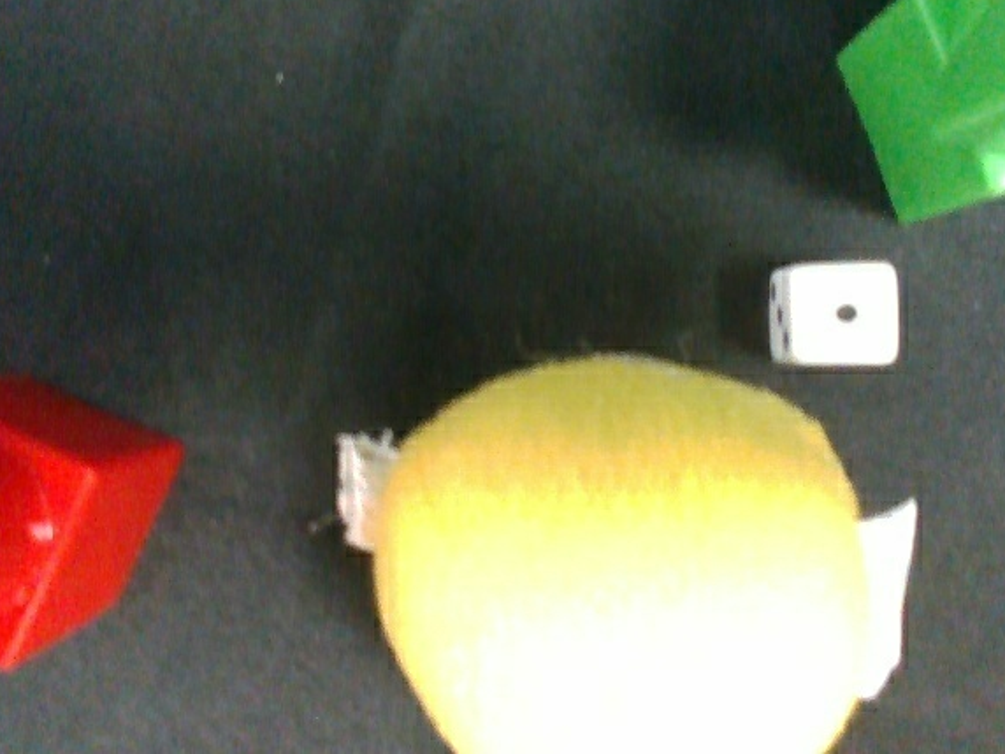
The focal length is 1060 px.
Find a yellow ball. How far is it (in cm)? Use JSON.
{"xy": [628, 554], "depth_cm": 12.4}
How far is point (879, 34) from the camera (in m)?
0.162
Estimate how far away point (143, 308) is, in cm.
18.6
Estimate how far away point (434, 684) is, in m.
0.136
